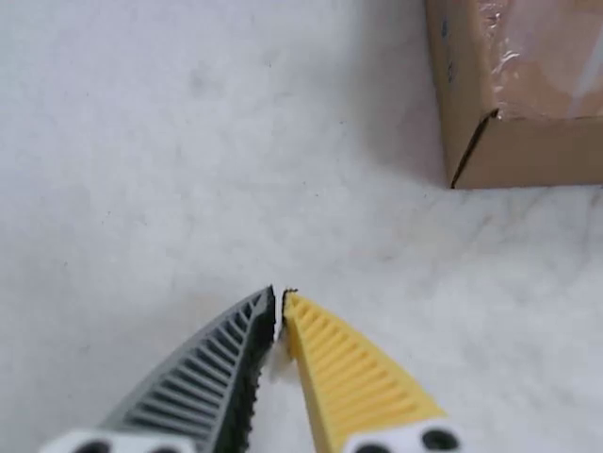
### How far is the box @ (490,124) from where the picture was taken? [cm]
Around 12.9 cm.

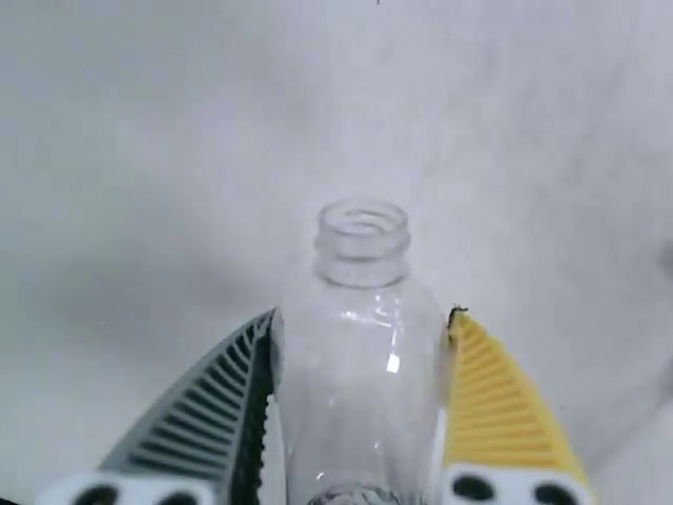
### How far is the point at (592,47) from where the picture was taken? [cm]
Around 17.6 cm.

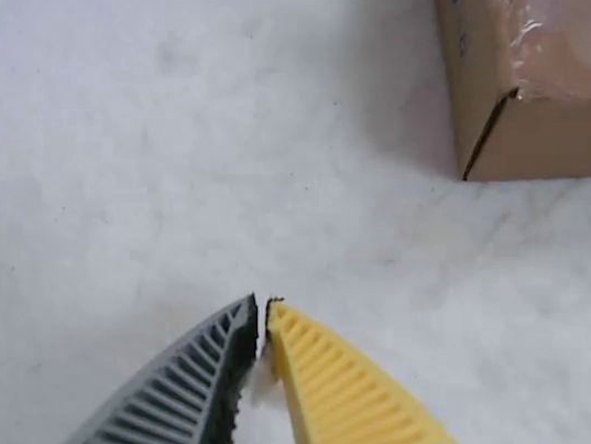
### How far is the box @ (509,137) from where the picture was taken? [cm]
Around 14.4 cm.

